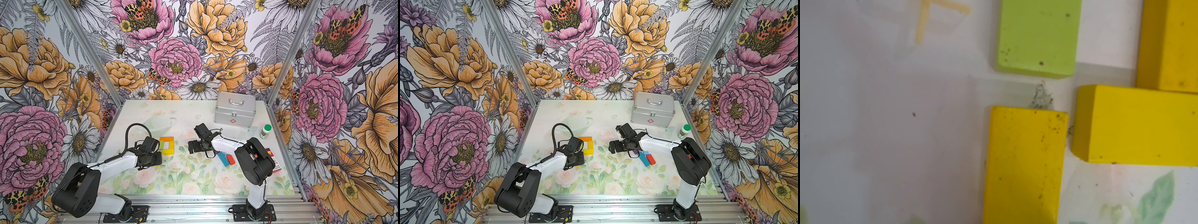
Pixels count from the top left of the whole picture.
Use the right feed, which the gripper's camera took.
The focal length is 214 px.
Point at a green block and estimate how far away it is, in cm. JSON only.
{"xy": [1039, 8], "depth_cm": 7.7}
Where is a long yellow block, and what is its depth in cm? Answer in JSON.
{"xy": [1023, 193], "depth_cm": 8.4}
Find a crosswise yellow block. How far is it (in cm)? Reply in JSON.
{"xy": [1147, 127], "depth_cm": 8.9}
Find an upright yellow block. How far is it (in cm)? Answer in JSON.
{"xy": [1183, 15], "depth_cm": 8.7}
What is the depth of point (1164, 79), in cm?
8.8
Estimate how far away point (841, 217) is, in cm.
8.7
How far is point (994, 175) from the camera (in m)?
0.082
